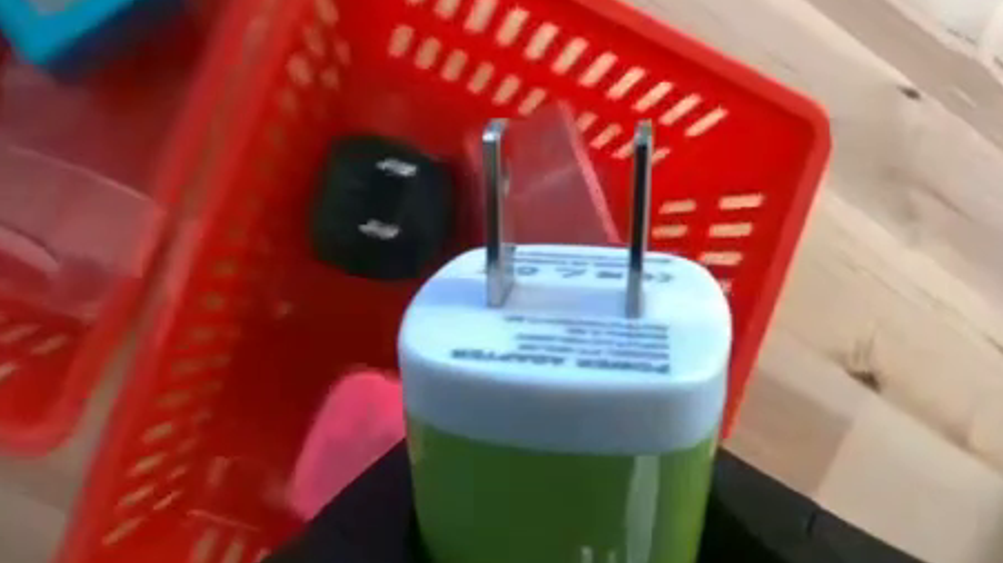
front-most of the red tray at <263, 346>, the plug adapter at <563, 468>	The plug adapter.
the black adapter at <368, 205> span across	0.031 m.
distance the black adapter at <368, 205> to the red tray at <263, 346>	0.050 m.
